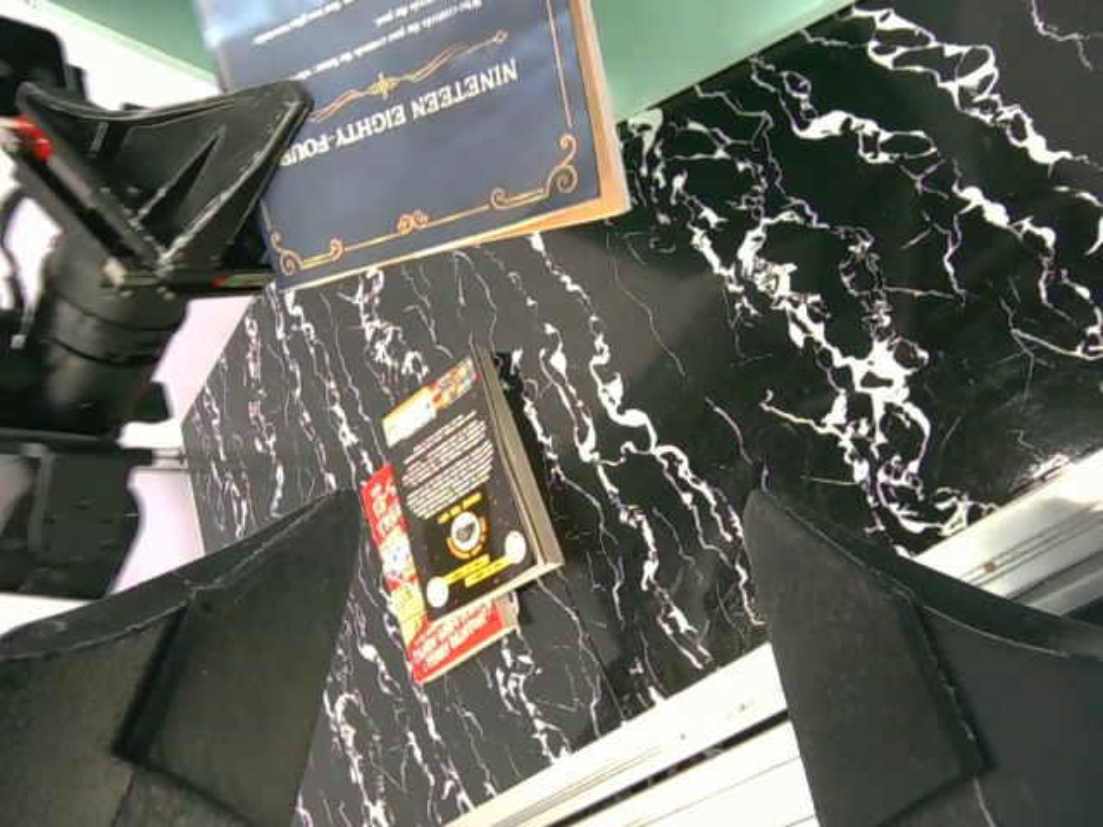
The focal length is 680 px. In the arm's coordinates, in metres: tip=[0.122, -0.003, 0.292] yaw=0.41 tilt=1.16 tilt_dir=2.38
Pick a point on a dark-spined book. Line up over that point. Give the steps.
Dark-spined book: at (457, 130)
Where the gripper would land: (917, 506)
Gap right in the picture ≈ -0.063 m
Gap up in the picture ≈ 0.127 m
Picture right, in the arm's axes = (cos(yaw), sin(yaw)) = (cos(0.41), sin(0.41)) = (0.917, 0.399)
Picture up, in the arm's axes = (-sin(yaw), cos(yaw)) = (-0.399, 0.917)
Move = gap right * picture right + gap up * picture up = -0.063 * (0.917, 0.399) + 0.127 * (-0.399, 0.917) = (-0.108, 0.091) m
Target = tip + move = (0.122, -0.003) + (-0.108, 0.091) = (0.014, 0.088) m
Length of the move = sqrt((-0.108)^2 + 0.091^2) = 0.141 m
Lined up to begin with (within 0.02 m)? 0.141 >= 0.02, so no
